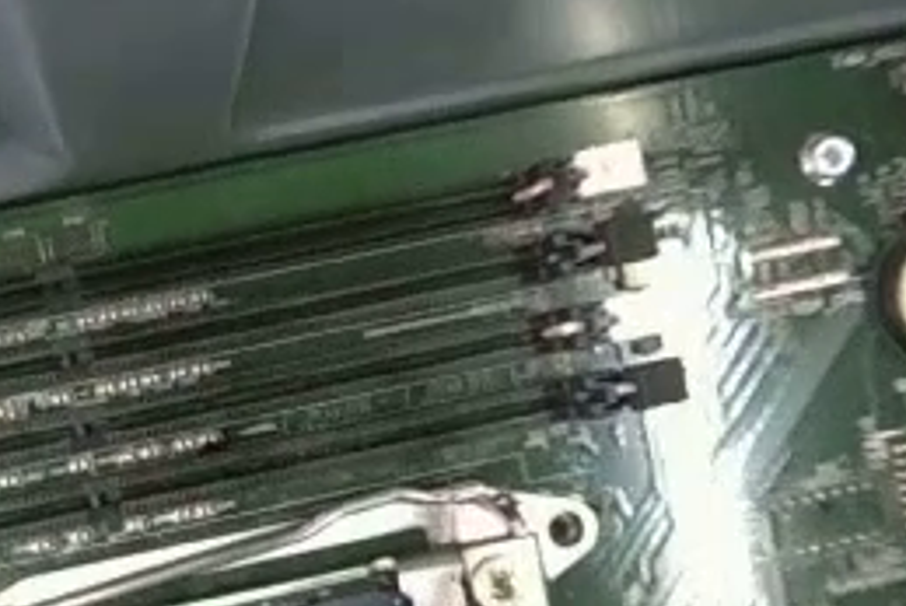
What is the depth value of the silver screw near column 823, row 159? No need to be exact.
0.21m
